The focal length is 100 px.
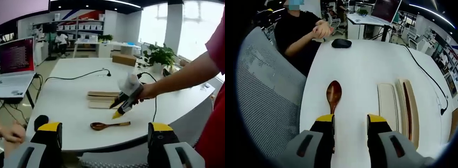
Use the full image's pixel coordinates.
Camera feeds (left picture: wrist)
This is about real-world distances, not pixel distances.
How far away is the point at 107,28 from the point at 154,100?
5878 mm

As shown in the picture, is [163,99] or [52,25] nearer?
[163,99]

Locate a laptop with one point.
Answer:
(11, 66)

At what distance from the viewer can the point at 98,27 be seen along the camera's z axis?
507.1cm

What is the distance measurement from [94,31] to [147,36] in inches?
123.53

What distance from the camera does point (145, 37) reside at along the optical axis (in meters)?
3.85

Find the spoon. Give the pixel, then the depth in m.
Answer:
(109,125), 0.398 m

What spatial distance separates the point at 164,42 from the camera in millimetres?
2765

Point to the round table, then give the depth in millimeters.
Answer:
[71, 101], 504 millimeters

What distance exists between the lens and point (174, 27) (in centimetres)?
221.3

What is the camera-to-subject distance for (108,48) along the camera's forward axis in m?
3.16

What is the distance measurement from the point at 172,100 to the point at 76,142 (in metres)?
0.67

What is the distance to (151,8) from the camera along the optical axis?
306.2cm

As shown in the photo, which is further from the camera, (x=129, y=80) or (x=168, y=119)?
(x=168, y=119)

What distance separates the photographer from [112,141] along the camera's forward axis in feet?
1.09

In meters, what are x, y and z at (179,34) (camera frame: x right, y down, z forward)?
(2.011, -1.416, 2.097)

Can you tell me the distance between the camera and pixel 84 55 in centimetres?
397.2

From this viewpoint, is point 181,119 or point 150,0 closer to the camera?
point 181,119

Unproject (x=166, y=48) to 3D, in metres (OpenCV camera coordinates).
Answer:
(0.644, -0.407, 0.964)

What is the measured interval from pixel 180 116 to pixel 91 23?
6189mm
